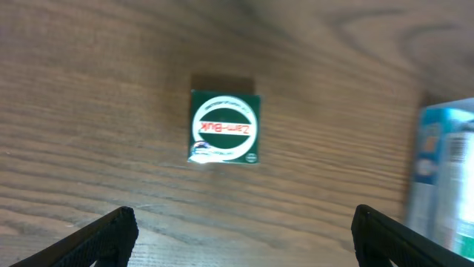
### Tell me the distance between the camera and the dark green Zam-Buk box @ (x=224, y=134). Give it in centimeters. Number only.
20.9

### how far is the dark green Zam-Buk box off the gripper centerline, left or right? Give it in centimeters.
1.2 to the left

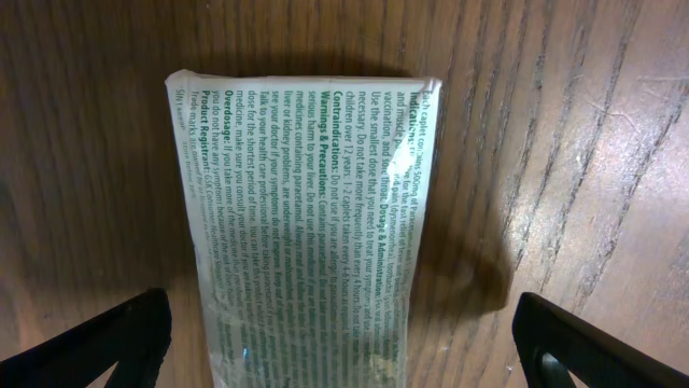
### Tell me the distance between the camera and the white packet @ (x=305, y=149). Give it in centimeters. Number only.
6.1

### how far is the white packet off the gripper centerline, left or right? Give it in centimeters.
0.6 to the left

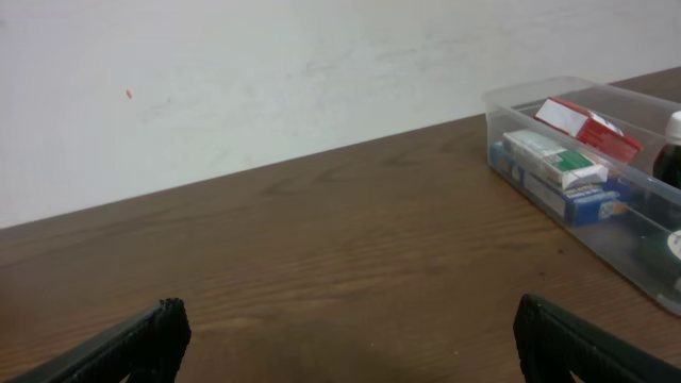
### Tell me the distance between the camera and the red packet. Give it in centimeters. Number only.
37.1

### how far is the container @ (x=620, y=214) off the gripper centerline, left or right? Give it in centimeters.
24.3 to the right

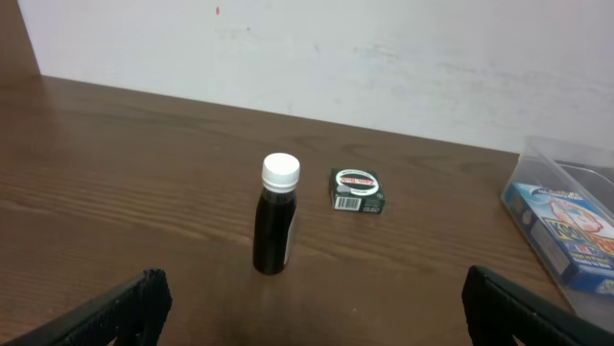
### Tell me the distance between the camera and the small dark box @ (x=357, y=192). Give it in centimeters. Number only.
38.1

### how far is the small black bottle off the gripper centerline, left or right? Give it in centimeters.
2.7 to the left

